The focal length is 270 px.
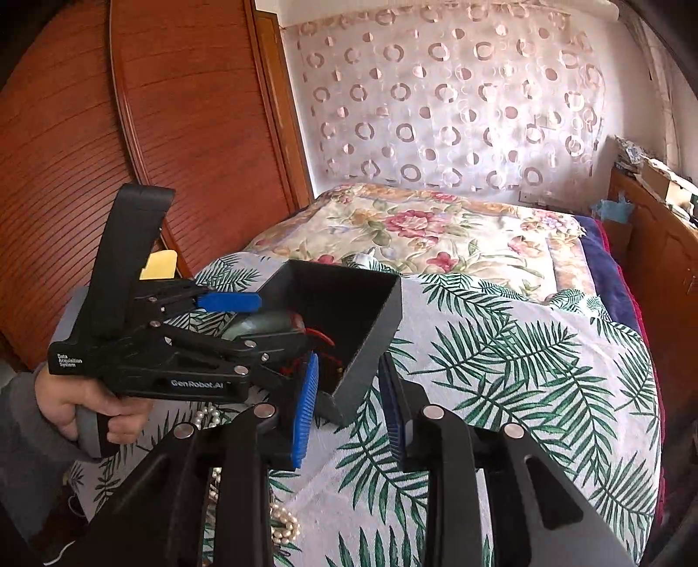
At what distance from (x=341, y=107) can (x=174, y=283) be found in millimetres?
2117

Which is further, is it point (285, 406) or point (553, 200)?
point (553, 200)

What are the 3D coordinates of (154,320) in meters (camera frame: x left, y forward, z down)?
(0.117, 0.131, 0.016)

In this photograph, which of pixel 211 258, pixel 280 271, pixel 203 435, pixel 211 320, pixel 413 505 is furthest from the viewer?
pixel 211 258

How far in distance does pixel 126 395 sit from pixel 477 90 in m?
2.06

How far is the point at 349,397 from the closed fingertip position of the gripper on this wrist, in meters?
0.06

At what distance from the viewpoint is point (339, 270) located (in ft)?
0.85

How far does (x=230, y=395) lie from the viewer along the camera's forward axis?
0.12 meters

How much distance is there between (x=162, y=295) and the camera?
0.17m

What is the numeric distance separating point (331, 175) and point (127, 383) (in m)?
2.34

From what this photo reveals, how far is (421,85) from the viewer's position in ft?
4.56

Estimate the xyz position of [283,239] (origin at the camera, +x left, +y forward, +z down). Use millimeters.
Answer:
(246, 989, -209)

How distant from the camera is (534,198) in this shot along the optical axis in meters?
1.52

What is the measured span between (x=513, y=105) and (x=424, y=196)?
103.8 centimetres

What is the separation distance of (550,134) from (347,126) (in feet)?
5.03

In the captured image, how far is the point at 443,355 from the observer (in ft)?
0.75

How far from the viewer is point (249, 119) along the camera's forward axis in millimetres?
963

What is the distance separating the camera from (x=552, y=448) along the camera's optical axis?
0.13 metres

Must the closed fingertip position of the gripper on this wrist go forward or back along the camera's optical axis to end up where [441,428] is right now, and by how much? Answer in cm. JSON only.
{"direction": "back", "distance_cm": 6.1}

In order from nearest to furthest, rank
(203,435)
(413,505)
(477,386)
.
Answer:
(203,435)
(413,505)
(477,386)

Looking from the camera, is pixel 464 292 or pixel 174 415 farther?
pixel 464 292

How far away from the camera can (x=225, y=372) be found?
0.12 meters

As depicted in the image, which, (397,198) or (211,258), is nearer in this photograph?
(211,258)

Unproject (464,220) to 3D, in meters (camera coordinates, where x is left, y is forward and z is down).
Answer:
(-0.495, 1.033, -0.314)

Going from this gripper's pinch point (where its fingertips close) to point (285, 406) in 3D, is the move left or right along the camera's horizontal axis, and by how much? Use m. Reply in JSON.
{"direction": "left", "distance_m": 0.022}

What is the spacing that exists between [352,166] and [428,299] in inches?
80.66

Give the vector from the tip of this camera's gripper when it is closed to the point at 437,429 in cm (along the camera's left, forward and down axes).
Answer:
(-2.5, -6.0, 0.4)
